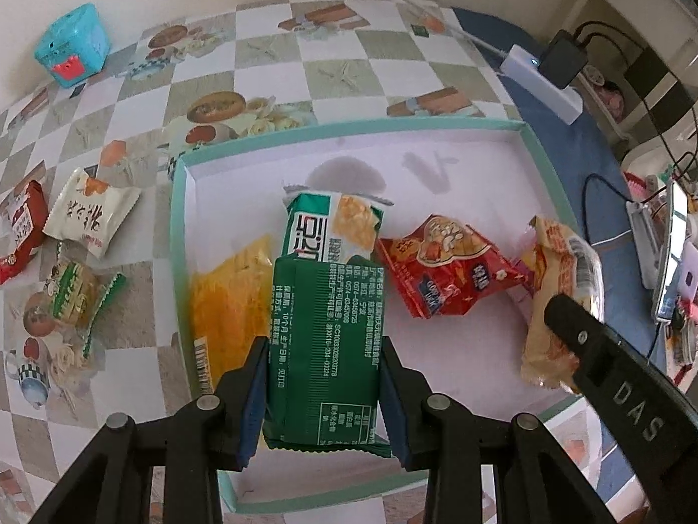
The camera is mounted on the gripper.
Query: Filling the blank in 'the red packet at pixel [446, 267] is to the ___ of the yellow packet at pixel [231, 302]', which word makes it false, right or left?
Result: left
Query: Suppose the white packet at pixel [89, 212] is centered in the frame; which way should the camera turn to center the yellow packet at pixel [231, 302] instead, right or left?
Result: right
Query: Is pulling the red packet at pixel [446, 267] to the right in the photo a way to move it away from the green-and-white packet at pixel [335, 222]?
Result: yes
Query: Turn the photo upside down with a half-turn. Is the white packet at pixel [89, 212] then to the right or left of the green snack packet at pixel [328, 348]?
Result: right
